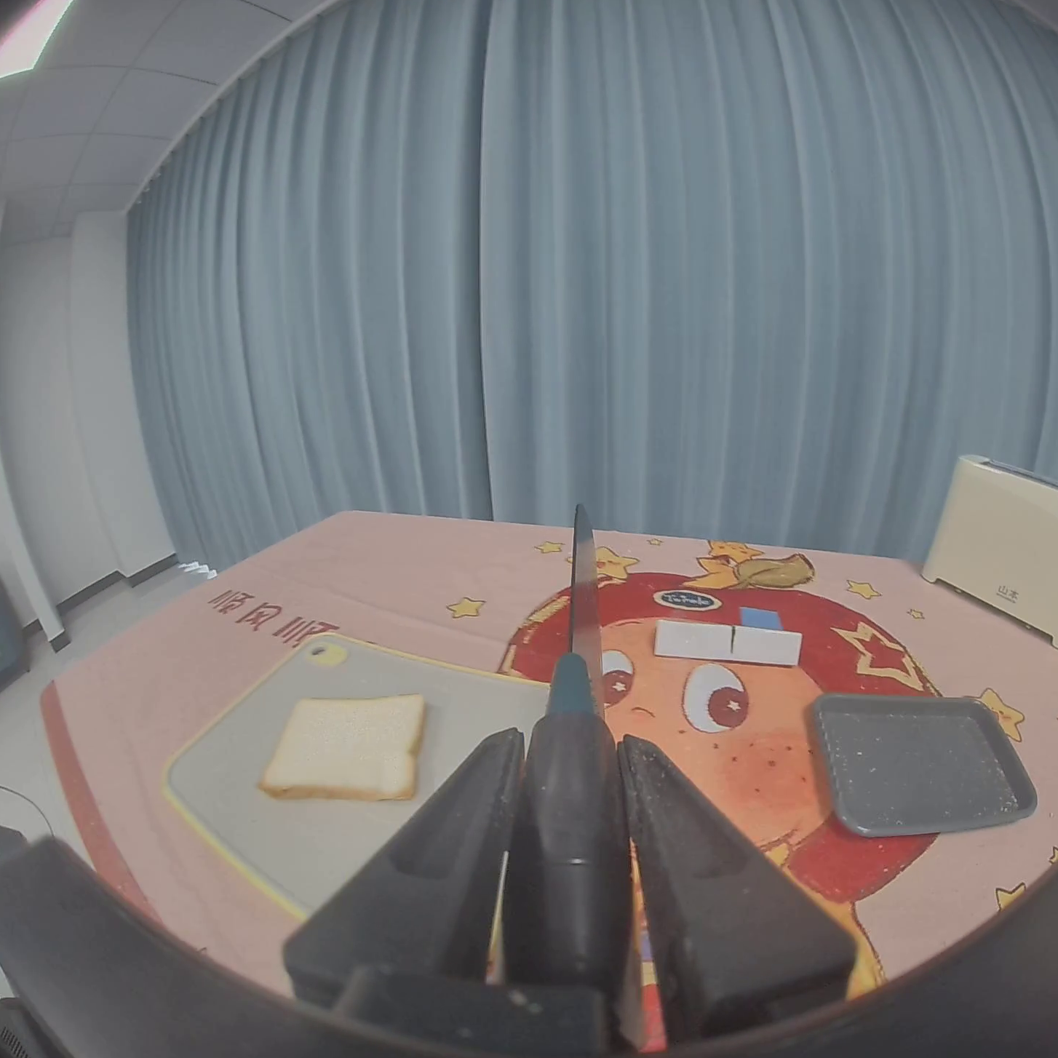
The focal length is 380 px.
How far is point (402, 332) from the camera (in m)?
0.982
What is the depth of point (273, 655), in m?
0.285
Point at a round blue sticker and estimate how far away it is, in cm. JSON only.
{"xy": [687, 601], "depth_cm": 37.0}
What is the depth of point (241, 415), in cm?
135.0
